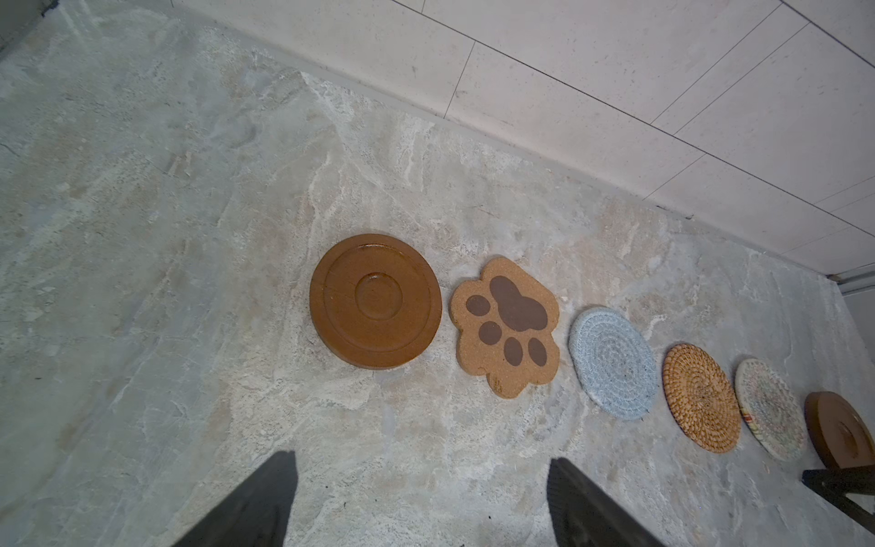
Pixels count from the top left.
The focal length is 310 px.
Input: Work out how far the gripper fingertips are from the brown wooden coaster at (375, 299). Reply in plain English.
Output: The brown wooden coaster at (375, 299) is located 17 centimeters from the end effector's fingertips.
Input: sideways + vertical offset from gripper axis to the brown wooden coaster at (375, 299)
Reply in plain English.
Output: In the gripper frame, pointing the fingers straight at the brown wooden coaster at (375, 299) calls for a shift of 4 centimeters left and 4 centimeters down.
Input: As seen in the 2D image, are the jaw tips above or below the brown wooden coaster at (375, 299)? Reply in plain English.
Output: In the 2D image, the jaw tips are below the brown wooden coaster at (375, 299).
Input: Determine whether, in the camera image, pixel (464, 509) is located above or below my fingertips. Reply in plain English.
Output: In the camera image, pixel (464, 509) is below the fingertips.
